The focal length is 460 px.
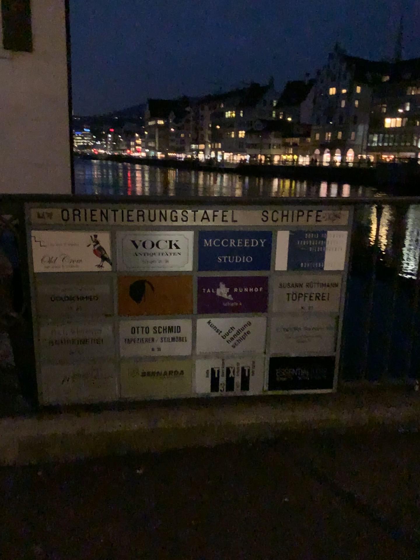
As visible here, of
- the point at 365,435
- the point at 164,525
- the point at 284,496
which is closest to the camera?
the point at 164,525

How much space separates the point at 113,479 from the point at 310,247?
4.32ft

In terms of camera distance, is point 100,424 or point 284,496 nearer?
point 284,496

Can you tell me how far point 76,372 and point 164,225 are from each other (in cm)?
78

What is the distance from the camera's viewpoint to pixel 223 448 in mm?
2127

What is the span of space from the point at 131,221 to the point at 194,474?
1.11 metres

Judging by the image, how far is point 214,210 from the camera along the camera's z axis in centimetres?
203

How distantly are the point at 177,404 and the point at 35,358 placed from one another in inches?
26.8

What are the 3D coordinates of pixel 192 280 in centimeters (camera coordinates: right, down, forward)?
(-7, 3, 206)

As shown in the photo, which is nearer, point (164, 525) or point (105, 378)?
point (164, 525)

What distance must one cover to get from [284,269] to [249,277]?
163 mm

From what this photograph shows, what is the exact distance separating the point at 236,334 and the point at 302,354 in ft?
1.13

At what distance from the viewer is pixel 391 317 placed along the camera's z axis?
2.29 meters

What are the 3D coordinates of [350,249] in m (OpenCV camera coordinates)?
(0.65, -0.11, 2.12)

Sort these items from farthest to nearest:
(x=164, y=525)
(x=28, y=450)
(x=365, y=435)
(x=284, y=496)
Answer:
1. (x=365, y=435)
2. (x=28, y=450)
3. (x=284, y=496)
4. (x=164, y=525)

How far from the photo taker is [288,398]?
227 cm

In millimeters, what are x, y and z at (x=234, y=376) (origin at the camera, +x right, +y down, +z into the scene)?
(119, 491, 2221)

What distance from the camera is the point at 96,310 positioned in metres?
2.05

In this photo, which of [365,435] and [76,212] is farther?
[365,435]

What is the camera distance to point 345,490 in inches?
73.5

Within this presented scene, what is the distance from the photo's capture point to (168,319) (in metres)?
2.09

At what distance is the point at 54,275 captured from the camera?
78.0 inches

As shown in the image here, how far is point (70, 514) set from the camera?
1.77m
